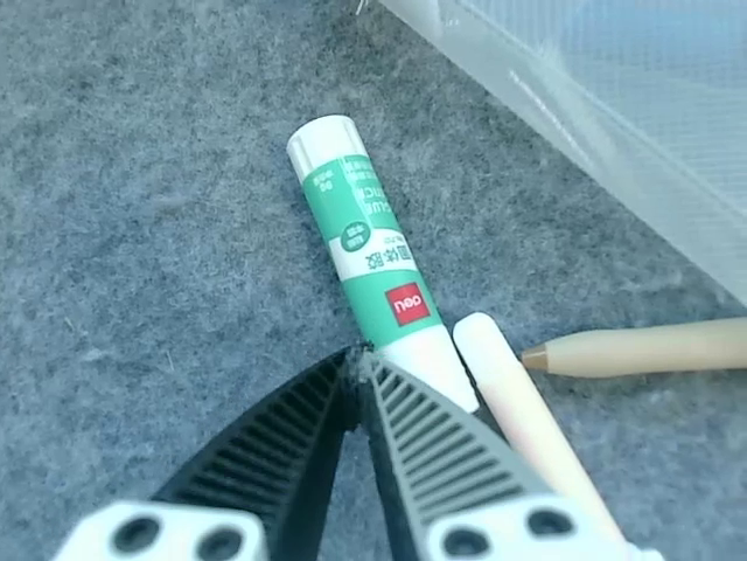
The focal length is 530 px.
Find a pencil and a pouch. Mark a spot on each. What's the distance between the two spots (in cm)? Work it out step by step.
Pencil: pixel (642, 346), depth: about 11.8 cm
Pouch: pixel (608, 106), depth: about 13.1 cm
Offset across the image: about 5.8 cm
Depth offset = 13.1 - 11.8 = 1.3 cm
Straight-line distance = sqrt(offset across the image^2 + depth offset^2) = sqrt(5.8^2 + 1.3^2) = 5.9 cm
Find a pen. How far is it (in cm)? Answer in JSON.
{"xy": [525, 420], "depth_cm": 11.8}
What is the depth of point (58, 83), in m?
0.174
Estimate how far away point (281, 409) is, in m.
0.107
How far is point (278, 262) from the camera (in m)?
0.147
